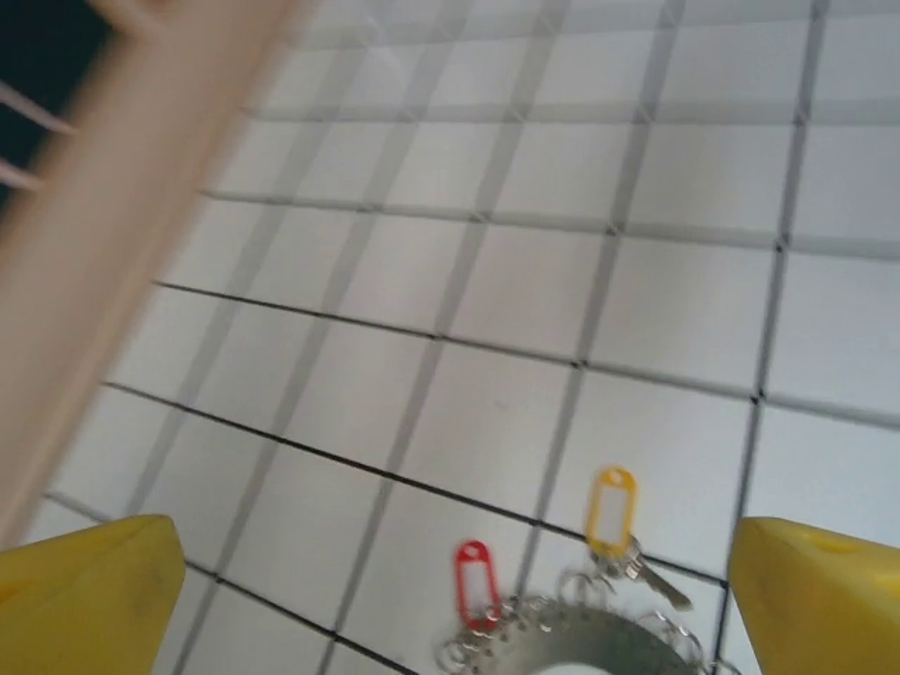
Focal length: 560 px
**Question:** Would lining up on the red-headed key mean heading right?
(A) Yes (B) No
**Answer:** A

**Question:** If the hand keeps moving straight where it points, how far until the fingertips are level with the red-headed key?
(A) 6 inches (B) 3 inches
**Answer:** A

**Question:** How should the TCP move vertically in its camera image, up or down, to point straight at the red-headed key?
(A) up (B) down
**Answer:** B

